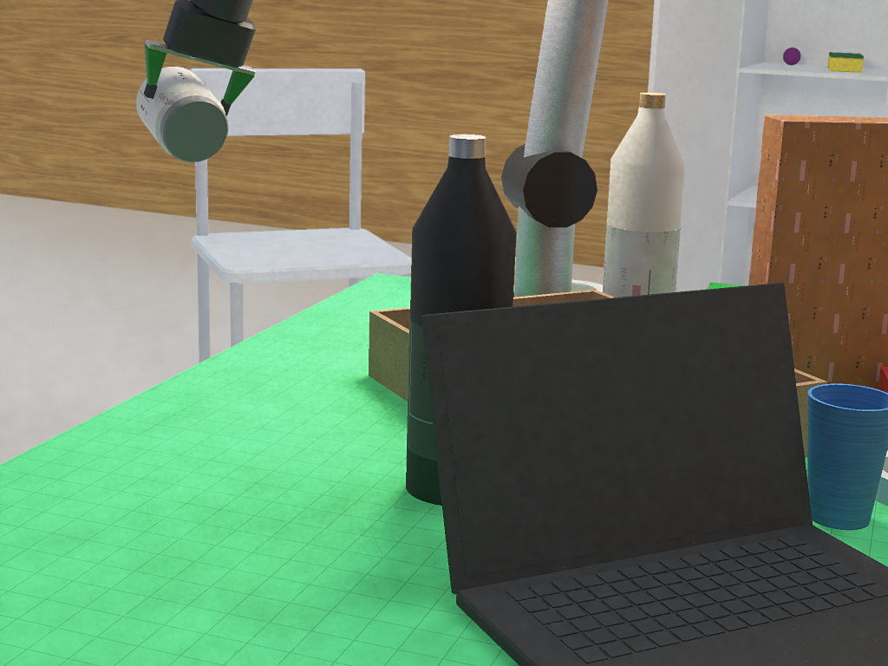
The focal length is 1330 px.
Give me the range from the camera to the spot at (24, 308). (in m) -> 4.26
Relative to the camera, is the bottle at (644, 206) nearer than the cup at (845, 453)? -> Nope.
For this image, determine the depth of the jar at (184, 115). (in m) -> 1.50
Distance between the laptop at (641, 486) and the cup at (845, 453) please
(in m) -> 0.19
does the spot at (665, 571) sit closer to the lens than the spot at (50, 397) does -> Yep.
